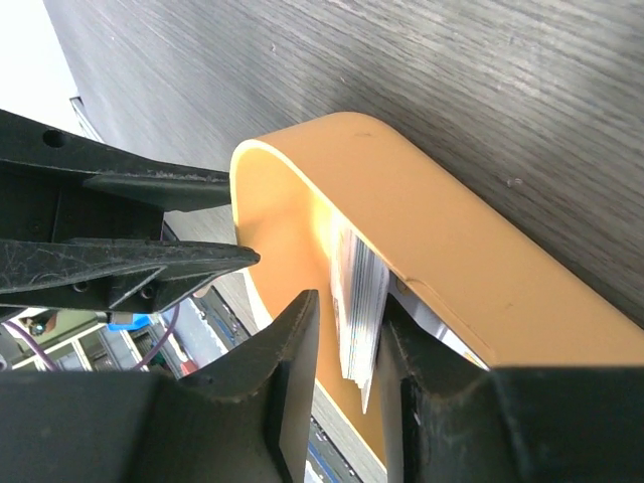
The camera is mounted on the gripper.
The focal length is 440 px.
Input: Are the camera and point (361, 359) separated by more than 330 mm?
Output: No
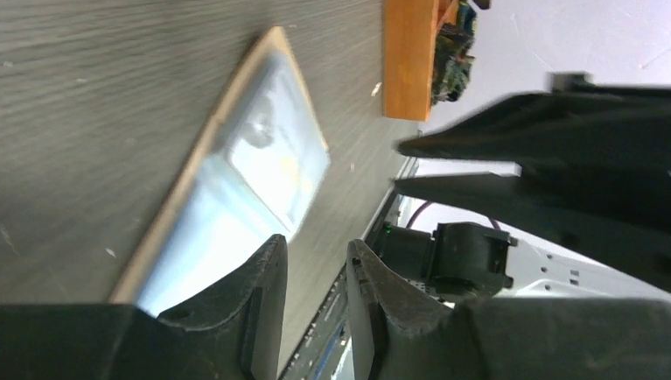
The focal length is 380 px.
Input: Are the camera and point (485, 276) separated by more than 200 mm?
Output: Yes
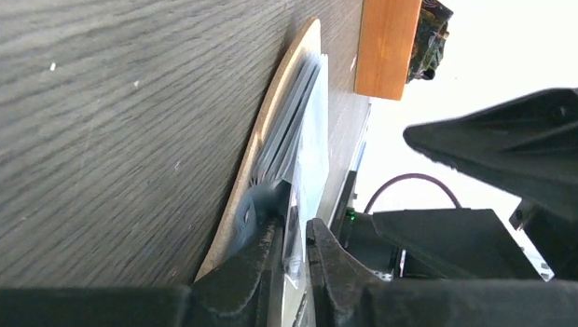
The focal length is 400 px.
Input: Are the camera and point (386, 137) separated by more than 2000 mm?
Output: No
